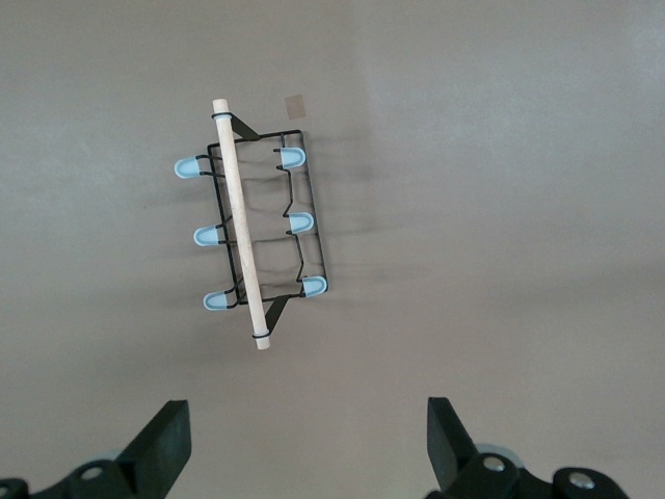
what is distance of the spot at pixel (x=500, y=179) to the camera
Tell me briefly. Approximately 55.8 cm.
In this picture, how far from the camera is the spot at pixel (x=307, y=315)? Tell me briefly. Approximately 58.9 cm.
Depth to the spot at pixel (x=102, y=378), please. Tell me briefly. It's 60.5 cm away.
